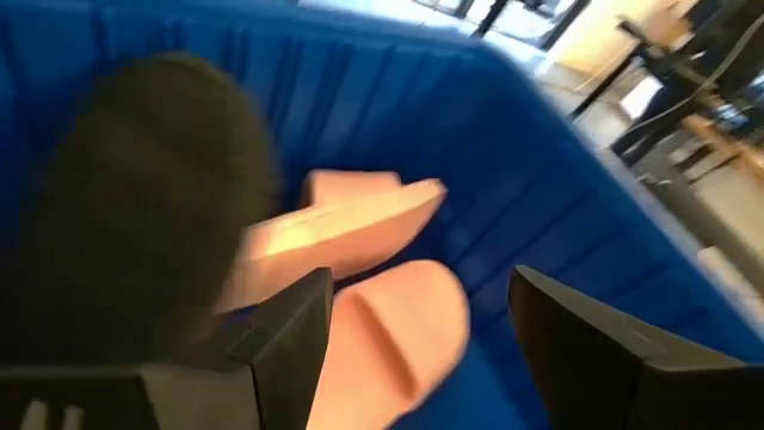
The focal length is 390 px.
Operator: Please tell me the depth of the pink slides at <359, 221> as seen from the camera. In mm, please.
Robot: Approximately 254 mm
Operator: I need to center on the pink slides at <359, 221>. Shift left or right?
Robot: Left
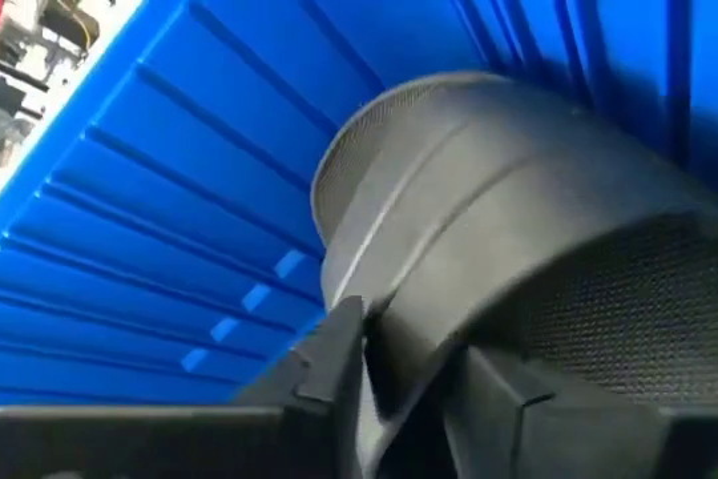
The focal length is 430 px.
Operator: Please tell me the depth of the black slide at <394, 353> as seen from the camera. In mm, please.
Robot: Approximately 90 mm
